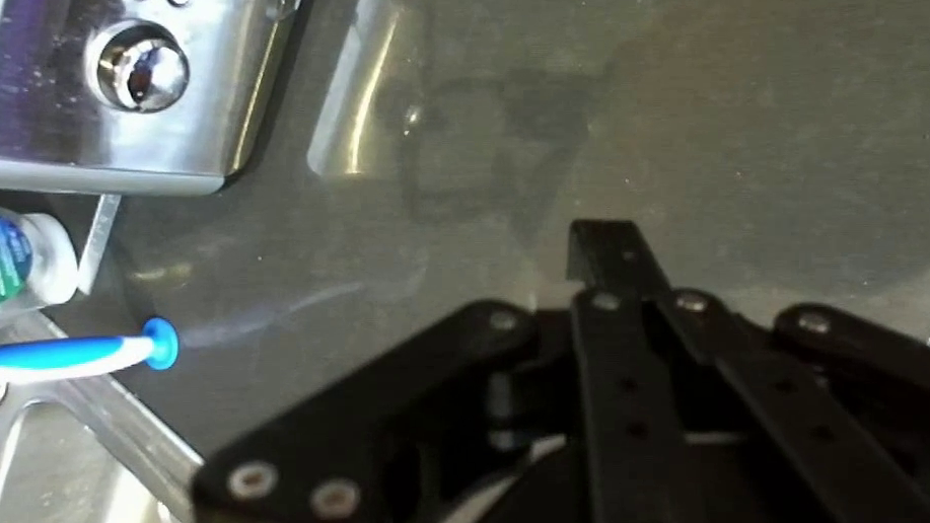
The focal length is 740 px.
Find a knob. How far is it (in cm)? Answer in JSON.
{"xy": [143, 72], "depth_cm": 30.0}
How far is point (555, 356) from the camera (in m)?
0.122
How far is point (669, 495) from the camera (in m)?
0.076
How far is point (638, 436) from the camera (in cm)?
8.8
